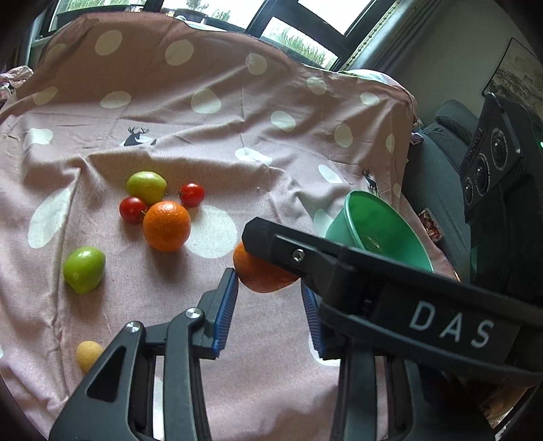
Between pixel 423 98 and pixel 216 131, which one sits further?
pixel 423 98

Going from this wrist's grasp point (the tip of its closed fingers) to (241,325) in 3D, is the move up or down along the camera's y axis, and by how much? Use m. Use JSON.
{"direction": "down", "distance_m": 0.058}

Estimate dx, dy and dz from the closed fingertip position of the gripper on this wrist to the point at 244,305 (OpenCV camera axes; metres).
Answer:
(-0.026, 0.044, 0.054)

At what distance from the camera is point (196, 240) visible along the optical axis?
20.6 cm

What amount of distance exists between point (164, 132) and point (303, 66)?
0.47 m

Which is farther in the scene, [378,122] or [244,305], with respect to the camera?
[378,122]

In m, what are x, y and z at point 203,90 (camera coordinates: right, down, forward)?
(-0.144, -0.274, 0.352)

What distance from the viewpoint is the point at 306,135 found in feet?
1.65

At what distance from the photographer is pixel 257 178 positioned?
28.2 cm

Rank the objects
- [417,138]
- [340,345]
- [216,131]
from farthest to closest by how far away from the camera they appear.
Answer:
[417,138], [216,131], [340,345]

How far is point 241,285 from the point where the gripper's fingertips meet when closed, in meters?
0.08

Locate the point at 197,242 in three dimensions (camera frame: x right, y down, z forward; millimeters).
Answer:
(-77, 21, 204)

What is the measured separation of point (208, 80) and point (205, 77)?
0.60 inches

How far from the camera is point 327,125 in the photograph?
533 mm

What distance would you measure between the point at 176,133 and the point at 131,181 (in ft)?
0.39

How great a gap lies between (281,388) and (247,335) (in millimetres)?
59

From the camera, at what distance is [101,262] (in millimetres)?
123

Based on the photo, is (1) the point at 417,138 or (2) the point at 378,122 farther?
(1) the point at 417,138

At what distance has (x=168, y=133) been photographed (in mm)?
287

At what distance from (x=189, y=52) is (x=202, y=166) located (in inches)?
13.59

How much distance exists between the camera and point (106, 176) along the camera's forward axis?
0.573ft

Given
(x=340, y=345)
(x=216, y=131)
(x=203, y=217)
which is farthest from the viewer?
(x=216, y=131)

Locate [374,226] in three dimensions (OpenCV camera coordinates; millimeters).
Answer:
(183, 8, 342)

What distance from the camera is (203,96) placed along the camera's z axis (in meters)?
0.35

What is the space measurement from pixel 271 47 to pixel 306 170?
38.6cm

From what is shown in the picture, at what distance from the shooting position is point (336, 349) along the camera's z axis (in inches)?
2.52

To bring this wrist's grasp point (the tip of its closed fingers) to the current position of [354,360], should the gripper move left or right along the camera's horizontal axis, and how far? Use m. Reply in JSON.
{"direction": "right", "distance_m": 0.027}
